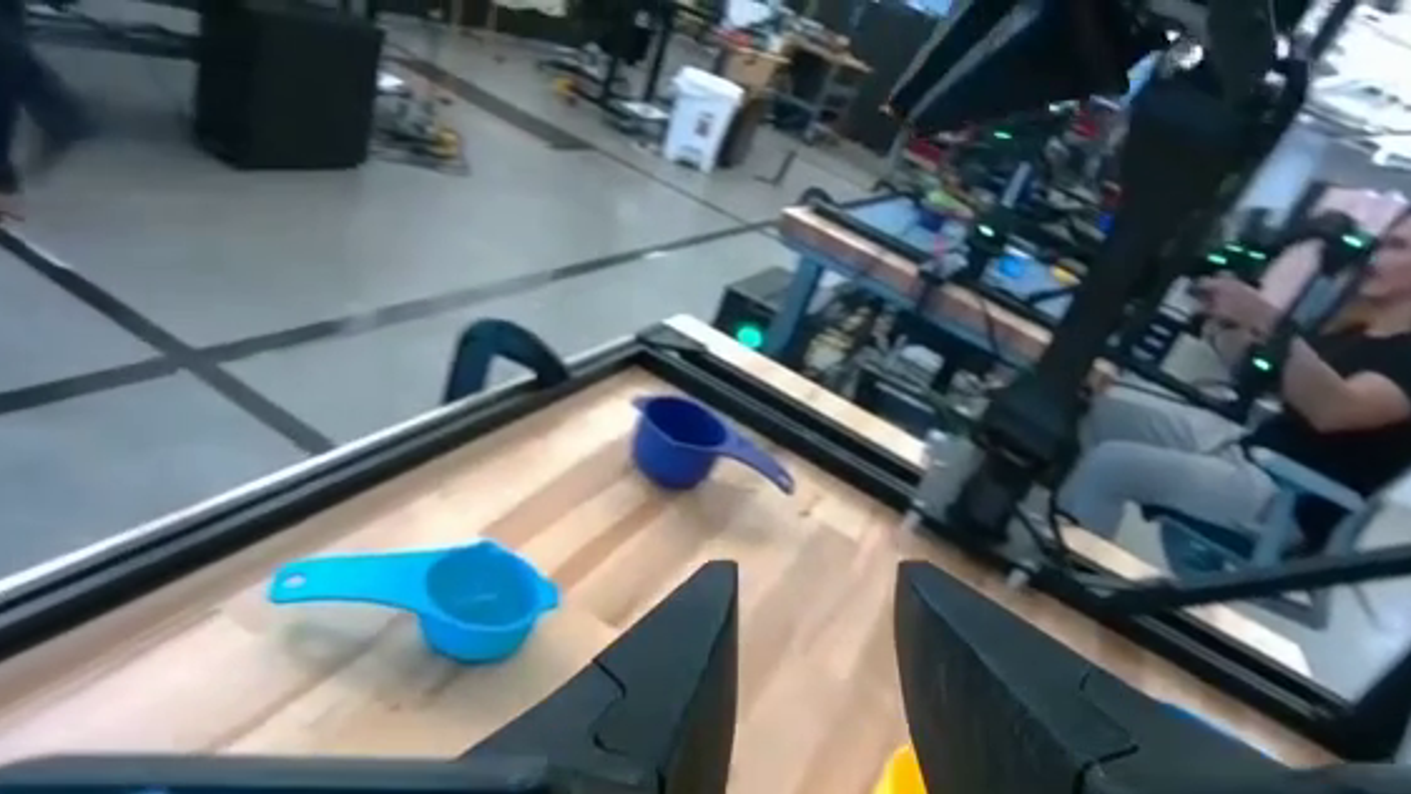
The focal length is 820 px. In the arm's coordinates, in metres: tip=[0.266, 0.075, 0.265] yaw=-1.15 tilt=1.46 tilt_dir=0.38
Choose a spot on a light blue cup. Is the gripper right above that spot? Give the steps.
Light blue cup: at (478, 594)
Where the gripper would land: below the picture
Error right in the picture ≈ -0.081 m
Error up in the picture ≈ 0.279 m
Picture right, in the arm's axes = (cos(yaw), sin(yaw)) = (cos(-1.15), sin(-1.15)) = (0.408, -0.913)
Picture up, in the arm's axes = (-sin(yaw), cos(yaw)) = (0.913, 0.408)
Move = error right × picture right + error up × picture up = -0.081 × (0.408, -0.913) + 0.279 × (0.913, 0.408) = (0.222, 0.188) m
Goal = tip + move = (0.266, 0.075) + (0.222, 0.188) = (0.488, 0.263) m
Length of the move = √(0.222² + 0.188²) = 0.291 m
Lined up (within 0.02 m)? 0.291 ≥ 0.02, so no
